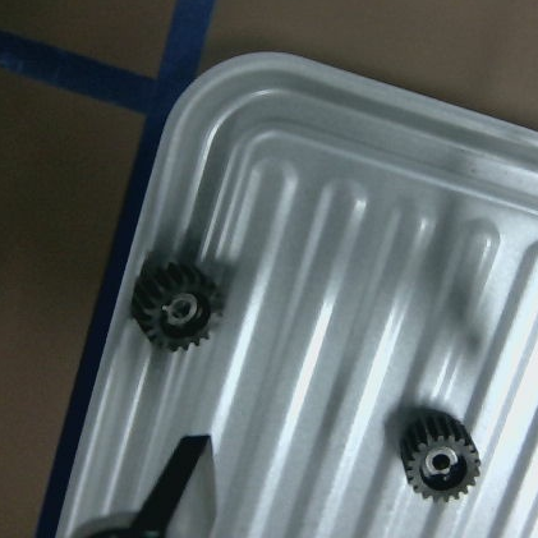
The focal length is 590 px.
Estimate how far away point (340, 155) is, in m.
0.17
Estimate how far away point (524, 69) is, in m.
0.17
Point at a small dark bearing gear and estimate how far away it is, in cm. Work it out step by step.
Pixel: (178, 302)
Opposite edges: (135, 286), (211, 324)
Span in the image = sqrt((211 - 135)^2 + (324 - 286)^2) = 85 px
True span ≈ 2.2 cm
Distance = focal length * true span / span in the image = 590 * 2.2 / 85 = 15.3 cm
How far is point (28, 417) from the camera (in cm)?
17.6
